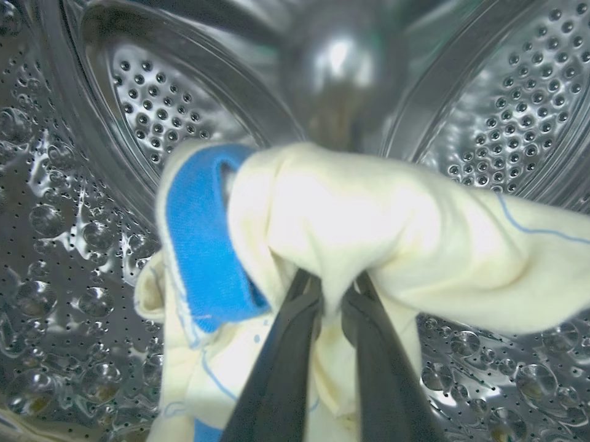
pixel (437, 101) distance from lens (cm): 25
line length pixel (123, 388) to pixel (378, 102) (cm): 30
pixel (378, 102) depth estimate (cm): 25
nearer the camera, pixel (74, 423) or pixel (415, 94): pixel (74, 423)
